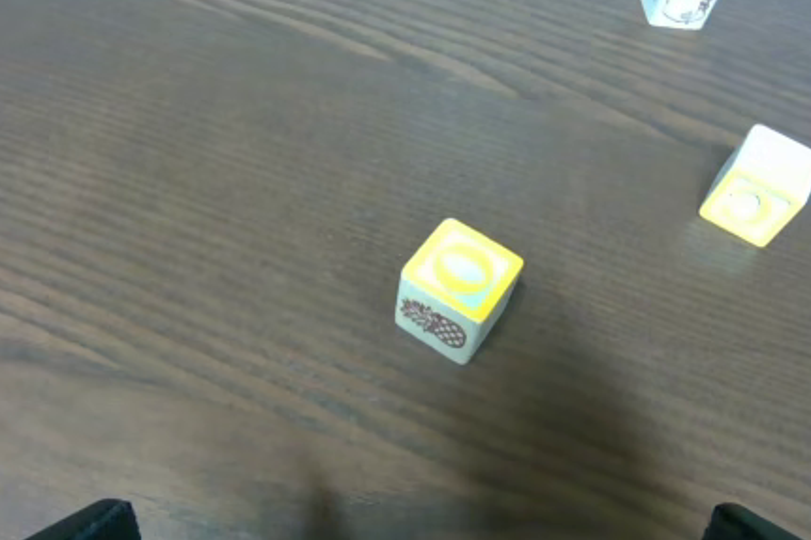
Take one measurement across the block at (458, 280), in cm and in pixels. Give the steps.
True size ~ 4.0 cm
Endpoints: (423, 340), (485, 237)
Size in the image = sqrt((485 - 423)**2 + (340 - 237)**2) = 120 px
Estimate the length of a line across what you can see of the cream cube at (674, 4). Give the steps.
True size ~ 3.5 cm
Endpoints: (642, 4), (714, 4)
Size in the image = 714 - 642 = 72 px
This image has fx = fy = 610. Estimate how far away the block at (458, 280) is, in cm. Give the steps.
Distance from the camera = focal length * true size / size in the image = 610 * 4.0 / 120 = 20.3 cm
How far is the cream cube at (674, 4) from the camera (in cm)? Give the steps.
Distance from the camera = focal length * true size / size in the image = 610 * 3.5 / 72 = 29.7 cm
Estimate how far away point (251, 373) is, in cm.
20.0
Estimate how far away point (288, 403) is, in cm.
19.6
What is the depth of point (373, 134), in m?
0.261
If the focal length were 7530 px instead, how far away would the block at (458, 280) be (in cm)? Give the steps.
Distance from the camera = focal length * true size / size in the image = 7530 * 4.0 / 120 = 251.0 cm
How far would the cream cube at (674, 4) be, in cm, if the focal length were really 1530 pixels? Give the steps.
Distance from the camera = focal length * true size / size in the image = 1530 * 3.5 / 72 = 74.4 cm
